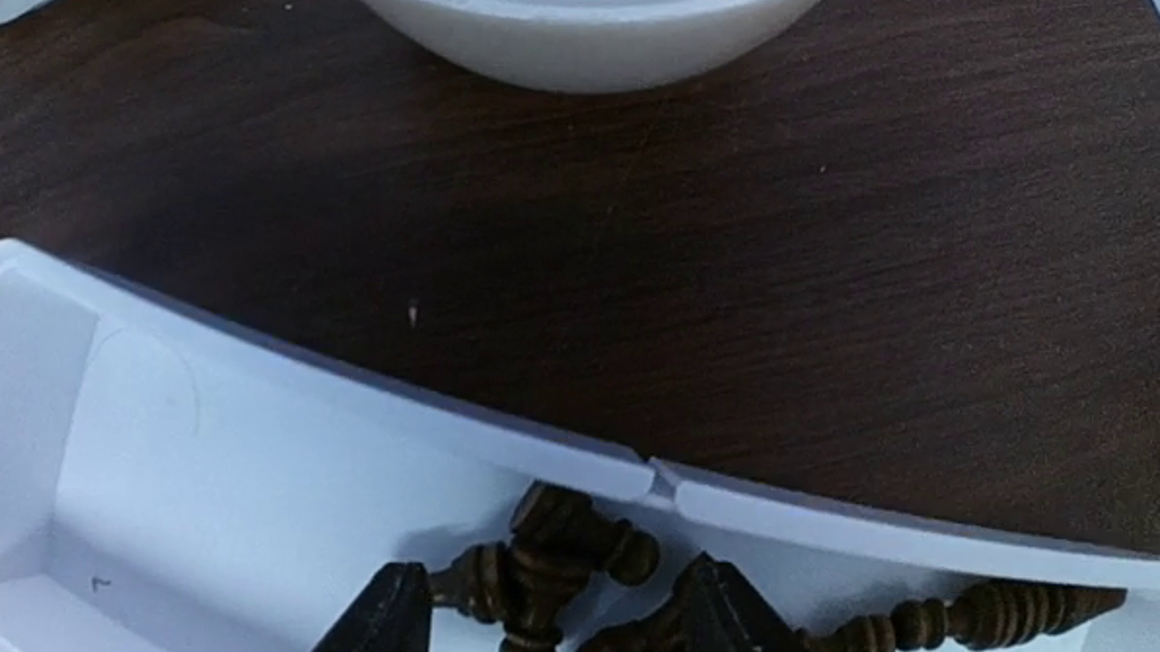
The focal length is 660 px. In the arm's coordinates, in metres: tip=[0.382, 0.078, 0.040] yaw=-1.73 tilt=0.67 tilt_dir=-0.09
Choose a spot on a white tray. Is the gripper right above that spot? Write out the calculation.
White tray: pixel (172, 493)
Where the gripper would land: (562, 575)
Gap right in the picture ≈ -0.088 m
Gap up in the picture ≈ 0.009 m
Picture right, in the arm's axes = (cos(yaw), sin(yaw)) = (cos(-1.73), sin(-1.73)) = (-0.159, -0.987)
Picture up, in the arm's axes = (-sin(yaw), cos(yaw)) = (0.987, -0.159)
Move = gap right × picture right + gap up × picture up = -0.088 × (-0.159, -0.987) + 0.009 × (0.987, -0.159) = (0.023, 0.085) m
Target = tip + move = (0.382, 0.078) + (0.023, 0.085) = (0.405, 0.163) m
Distance to move = √(0.023² + 0.085²) = 0.088 m
Lined up (within 0.02 m)? 0.088 ≥ 0.02, so no
